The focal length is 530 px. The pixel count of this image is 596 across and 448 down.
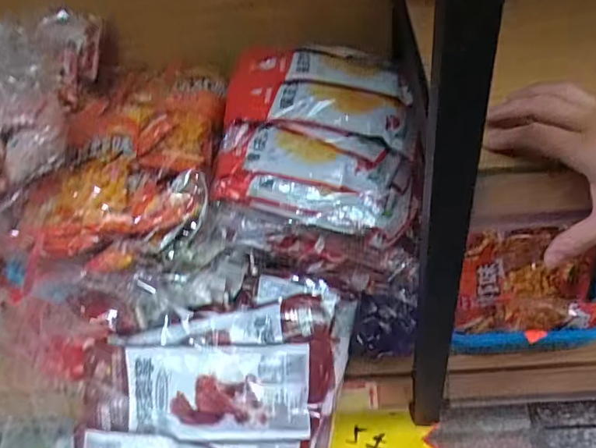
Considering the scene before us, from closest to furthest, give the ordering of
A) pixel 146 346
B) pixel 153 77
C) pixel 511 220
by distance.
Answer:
pixel 511 220
pixel 146 346
pixel 153 77

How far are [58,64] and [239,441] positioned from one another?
1.494 ft

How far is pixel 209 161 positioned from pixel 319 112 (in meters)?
0.127

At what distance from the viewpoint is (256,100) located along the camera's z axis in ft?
1.808

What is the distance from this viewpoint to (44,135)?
50.8cm

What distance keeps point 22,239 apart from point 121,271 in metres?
0.101

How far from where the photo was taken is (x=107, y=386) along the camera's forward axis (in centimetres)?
50.3

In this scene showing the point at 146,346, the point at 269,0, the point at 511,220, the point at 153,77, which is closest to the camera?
the point at 511,220

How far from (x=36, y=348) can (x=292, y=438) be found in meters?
0.381

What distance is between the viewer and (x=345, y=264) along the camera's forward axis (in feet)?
1.837

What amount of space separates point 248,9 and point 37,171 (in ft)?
0.964

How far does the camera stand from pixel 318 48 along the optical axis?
1.882ft

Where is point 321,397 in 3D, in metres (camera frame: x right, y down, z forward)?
(0.023, 0.170, 0.513)

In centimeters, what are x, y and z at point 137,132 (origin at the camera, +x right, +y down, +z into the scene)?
(-17.4, -9.9, 57.8)

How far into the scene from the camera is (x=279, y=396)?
19.65 inches

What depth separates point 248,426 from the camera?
49.9 centimetres

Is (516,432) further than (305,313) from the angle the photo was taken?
Yes

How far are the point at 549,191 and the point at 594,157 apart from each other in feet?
0.149

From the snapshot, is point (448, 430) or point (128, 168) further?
point (448, 430)

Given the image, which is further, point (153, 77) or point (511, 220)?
point (153, 77)

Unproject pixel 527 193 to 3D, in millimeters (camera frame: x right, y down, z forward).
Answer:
(166, -22, 374)

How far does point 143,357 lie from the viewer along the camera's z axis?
505mm

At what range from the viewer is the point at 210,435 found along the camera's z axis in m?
0.501
